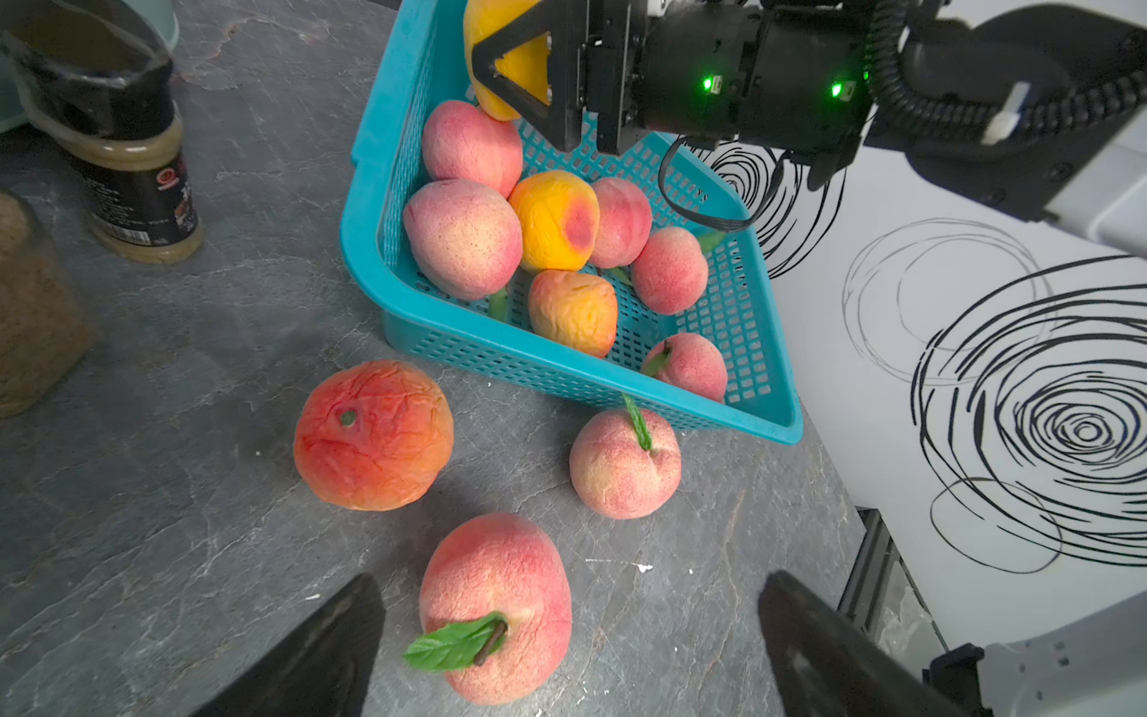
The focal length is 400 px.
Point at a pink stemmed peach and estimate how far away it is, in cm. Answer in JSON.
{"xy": [623, 462], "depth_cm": 25.8}
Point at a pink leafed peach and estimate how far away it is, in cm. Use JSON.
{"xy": [496, 608], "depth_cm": 18.4}
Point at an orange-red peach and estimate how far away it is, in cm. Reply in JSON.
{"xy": [372, 435], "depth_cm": 17.5}
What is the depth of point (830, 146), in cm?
19.6
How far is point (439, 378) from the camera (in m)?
0.273
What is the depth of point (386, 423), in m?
0.178
